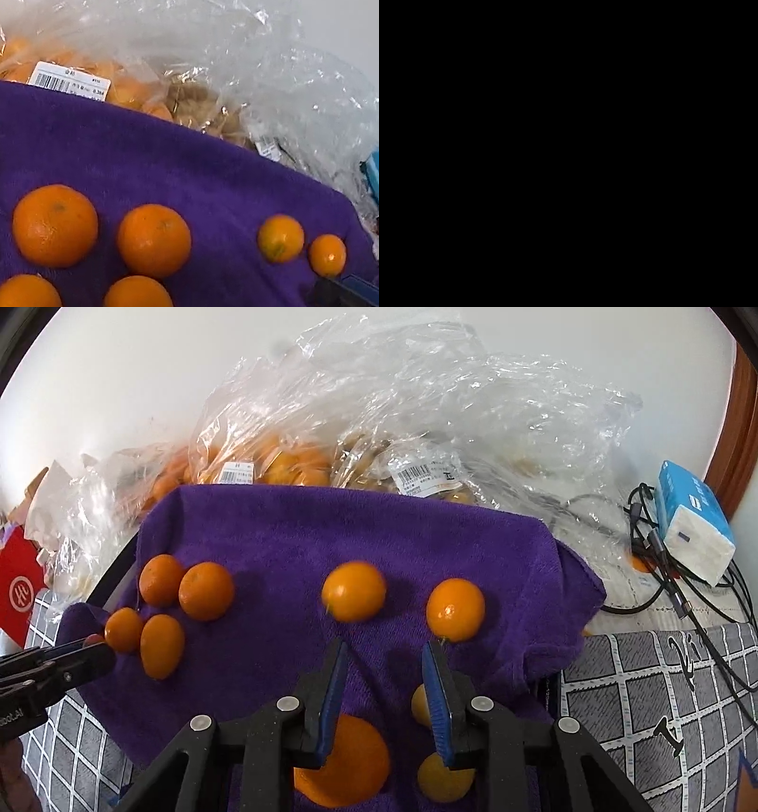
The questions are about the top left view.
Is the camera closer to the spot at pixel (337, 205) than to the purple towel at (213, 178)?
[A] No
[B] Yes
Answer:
A
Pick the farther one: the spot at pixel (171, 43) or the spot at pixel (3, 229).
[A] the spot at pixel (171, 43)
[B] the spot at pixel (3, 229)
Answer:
A
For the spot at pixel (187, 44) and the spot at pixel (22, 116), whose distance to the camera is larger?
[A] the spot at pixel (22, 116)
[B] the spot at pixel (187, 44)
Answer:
B
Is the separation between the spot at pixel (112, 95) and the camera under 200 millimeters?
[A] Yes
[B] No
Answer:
B
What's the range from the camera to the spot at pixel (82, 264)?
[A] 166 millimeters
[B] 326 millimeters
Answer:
A
